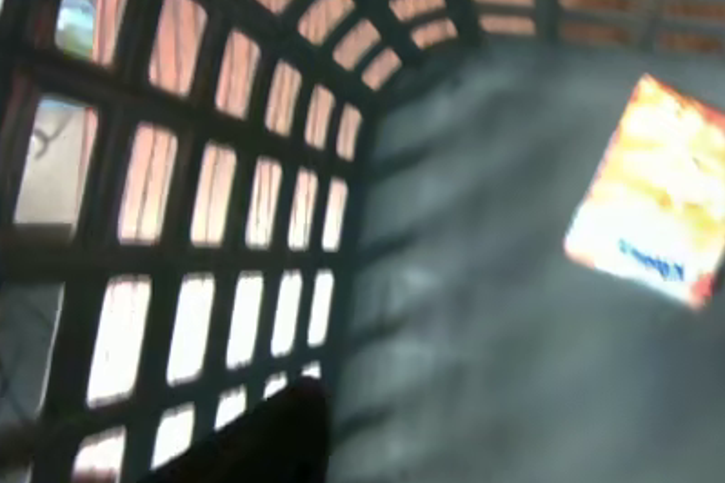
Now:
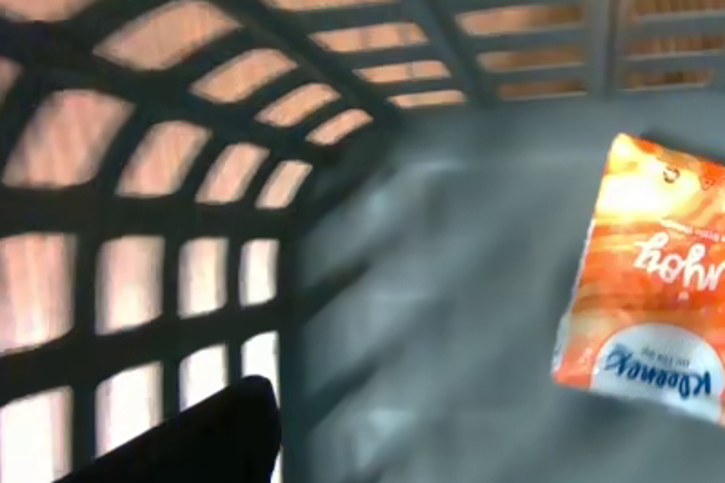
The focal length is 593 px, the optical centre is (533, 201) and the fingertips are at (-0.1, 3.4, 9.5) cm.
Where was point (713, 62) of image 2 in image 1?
out of view
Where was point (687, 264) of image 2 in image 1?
[684, 181]
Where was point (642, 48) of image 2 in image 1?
[677, 11]
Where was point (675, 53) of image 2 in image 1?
[700, 20]
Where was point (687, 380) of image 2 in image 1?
[668, 268]
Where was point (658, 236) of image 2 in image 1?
[665, 156]
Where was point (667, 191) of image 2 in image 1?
[677, 123]
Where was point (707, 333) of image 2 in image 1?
[689, 235]
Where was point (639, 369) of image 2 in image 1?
[633, 253]
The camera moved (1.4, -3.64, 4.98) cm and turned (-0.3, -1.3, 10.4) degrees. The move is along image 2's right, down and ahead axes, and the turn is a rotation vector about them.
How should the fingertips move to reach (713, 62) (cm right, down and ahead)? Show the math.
Match in image 1: out of view, so can't triangulate
Depth ≈ 16.6 cm
Right of the camera = (x − centre x) × depth / focal length = (713 − 533) × 16.6 / 593 = 5.0 cm
Down from the camera = (y − centre y) × depth / focal length = (62 − 201) × 16.6 / 593 = -3.9 cm
Offset = (right, down, depth) − fingertips = (5.0, -3.9, 16.6) − (-0.1, 3.4, 9.5) = (5.1, -7.3, 7.1) cm
Between the fingers? no
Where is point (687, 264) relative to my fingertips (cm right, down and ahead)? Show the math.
Match in image 1: (684, 181)
Lens distortion: small
Without the rotation = (684, 181) rotated by (0.3, 1.3, -10.4) degrees = (692, 149)
Disparity in y = 149 − 264 = -115 px
Pixels from centre = 149 − 201 = -52 px
Depth = (focal length × move down − pixels from centre × move ahead) / disparity = (593 × (-3.64) − (-52) × 4.98) / (-115) = (-2158.52 − (-258.96)) / (-115) = -1899.56 / (-115) = 16.5 cm
Right of the camera = (x − centre x) × depth / focal length = (687 − 533) × 16.5 / 593 = 4.3 cm
Down from the camera = (y − centre y) × depth / focal length = (264 − 201) × 16.5 / 593 = 1.8 cm
Offset = (right, down, depth) − fingertips = (4.3, 1.8, 16.5) − (-0.1, 3.4, 9.5) = (4.4, -1.6, 7.0) cm
Between the fingers? no
